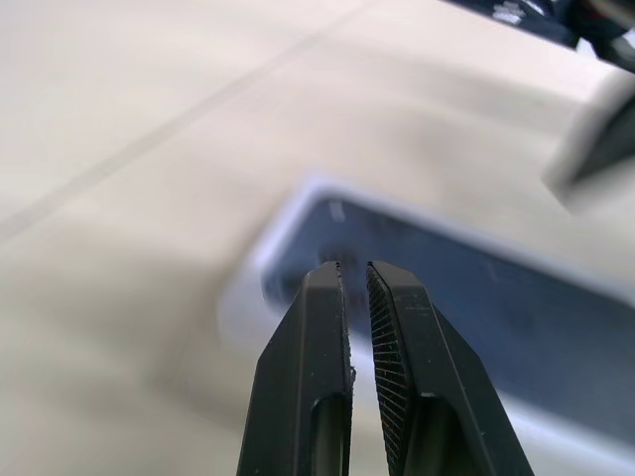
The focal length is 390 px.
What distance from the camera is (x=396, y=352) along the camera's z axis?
6.6cm

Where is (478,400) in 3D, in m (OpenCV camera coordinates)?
(0.025, 0.025, 0.059)

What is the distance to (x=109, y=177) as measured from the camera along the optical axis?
0.743 ft

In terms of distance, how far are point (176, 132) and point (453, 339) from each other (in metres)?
0.245

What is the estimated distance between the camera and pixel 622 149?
0.454ft

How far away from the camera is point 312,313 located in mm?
71

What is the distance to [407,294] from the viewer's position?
0.245 ft

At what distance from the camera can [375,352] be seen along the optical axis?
0.273 feet

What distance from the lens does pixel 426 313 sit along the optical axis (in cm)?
7.1

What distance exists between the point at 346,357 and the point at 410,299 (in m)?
0.018

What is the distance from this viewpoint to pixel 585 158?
146 mm

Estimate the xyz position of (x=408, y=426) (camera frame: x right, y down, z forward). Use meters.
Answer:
(0.014, 0.029, 0.061)

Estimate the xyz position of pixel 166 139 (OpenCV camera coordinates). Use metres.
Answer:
(-0.100, -0.066, 0.256)

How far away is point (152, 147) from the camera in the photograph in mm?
249
